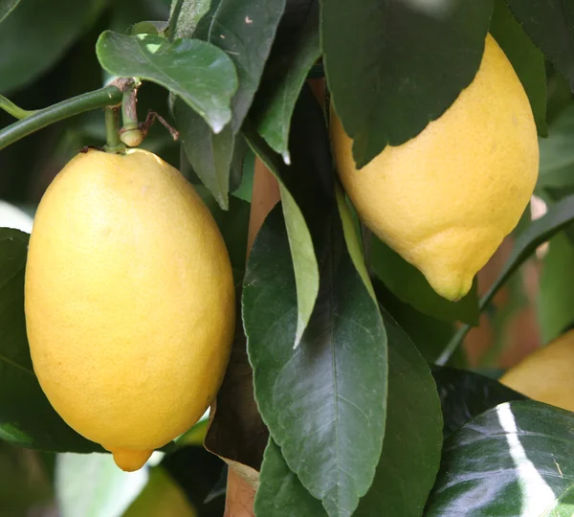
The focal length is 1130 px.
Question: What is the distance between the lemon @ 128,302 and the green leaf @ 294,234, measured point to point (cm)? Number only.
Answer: 5.5

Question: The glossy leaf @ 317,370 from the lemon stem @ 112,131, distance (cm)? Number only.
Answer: 10.1

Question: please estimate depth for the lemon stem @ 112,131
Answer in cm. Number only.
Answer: 36.2

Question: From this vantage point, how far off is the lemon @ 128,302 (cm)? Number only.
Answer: 33.6

